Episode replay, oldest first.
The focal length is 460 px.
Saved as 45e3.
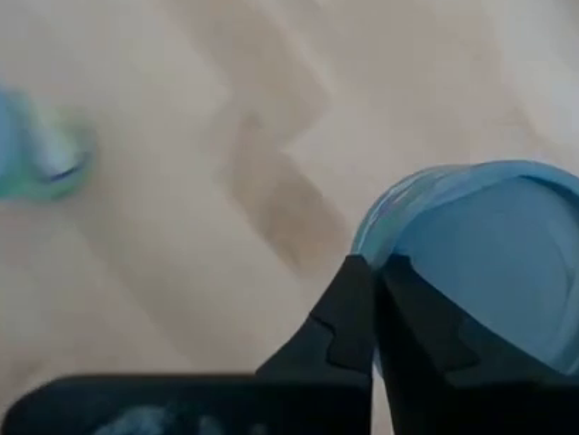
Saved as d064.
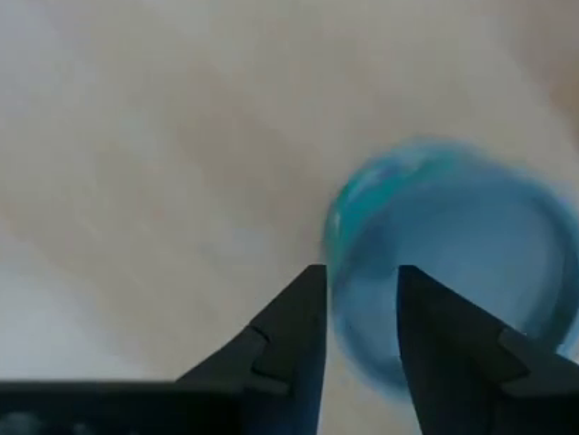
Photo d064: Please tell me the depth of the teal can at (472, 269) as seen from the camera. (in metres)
Approx. 0.134 m
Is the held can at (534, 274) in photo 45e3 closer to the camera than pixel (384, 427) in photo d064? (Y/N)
Y
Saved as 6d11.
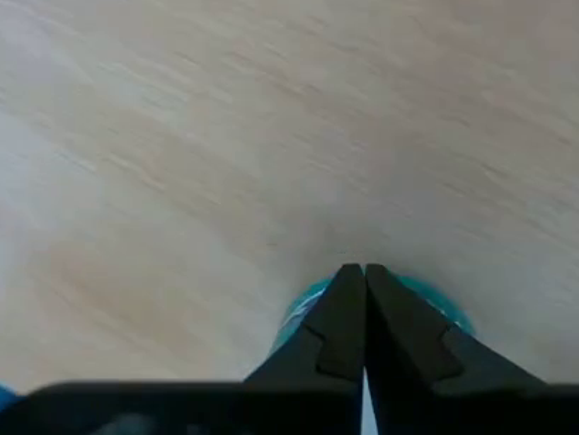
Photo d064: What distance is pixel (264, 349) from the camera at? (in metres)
Approx. 0.064 m
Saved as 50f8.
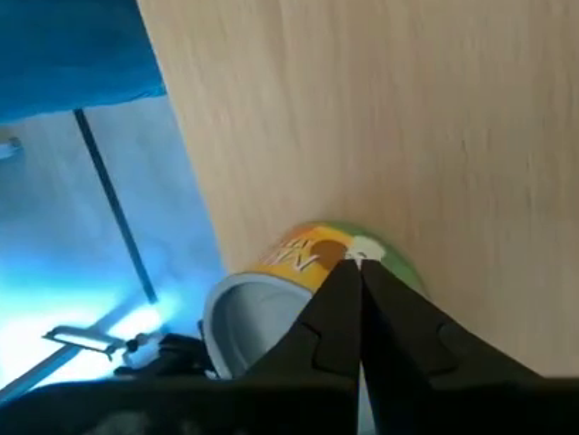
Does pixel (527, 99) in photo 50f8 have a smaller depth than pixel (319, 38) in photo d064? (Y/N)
Y
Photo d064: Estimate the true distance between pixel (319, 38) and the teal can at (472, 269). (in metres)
Approx. 0.079 m
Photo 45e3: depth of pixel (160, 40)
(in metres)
Approx. 0.310 m
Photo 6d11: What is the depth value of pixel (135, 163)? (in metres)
Approx. 0.138 m
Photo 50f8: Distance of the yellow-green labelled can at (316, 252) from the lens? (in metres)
Approx. 0.124 m
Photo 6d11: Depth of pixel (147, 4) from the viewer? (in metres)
Approx. 0.117 m
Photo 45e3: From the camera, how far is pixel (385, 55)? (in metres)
Approx. 0.306 m
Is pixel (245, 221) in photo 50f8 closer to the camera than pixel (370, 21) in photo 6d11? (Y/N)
N
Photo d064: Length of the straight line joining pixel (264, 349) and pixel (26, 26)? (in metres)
Approx. 0.102 m
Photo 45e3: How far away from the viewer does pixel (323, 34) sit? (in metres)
Approx. 0.307 m
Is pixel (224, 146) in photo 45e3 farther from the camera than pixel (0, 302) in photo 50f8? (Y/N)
N
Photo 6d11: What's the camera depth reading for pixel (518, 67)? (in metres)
Approx. 0.102 m
